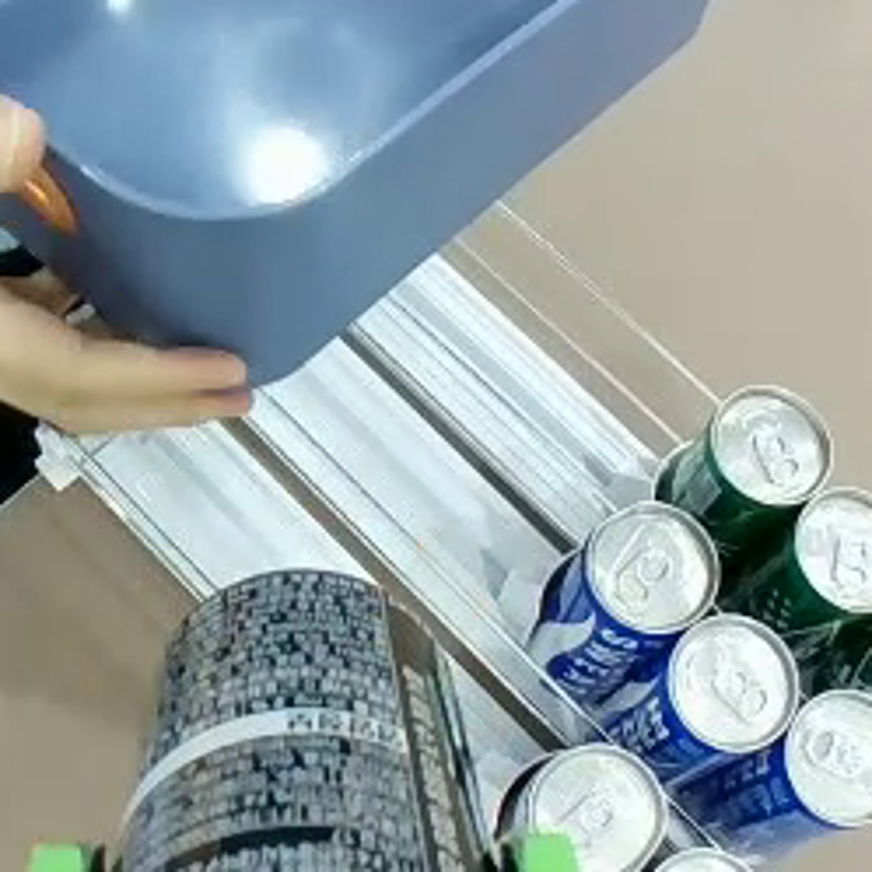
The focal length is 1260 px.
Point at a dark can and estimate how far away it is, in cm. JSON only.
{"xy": [761, 464], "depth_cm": 47.6}
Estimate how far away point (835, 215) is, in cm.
68.3
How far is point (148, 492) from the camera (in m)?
0.607
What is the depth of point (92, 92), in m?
0.418
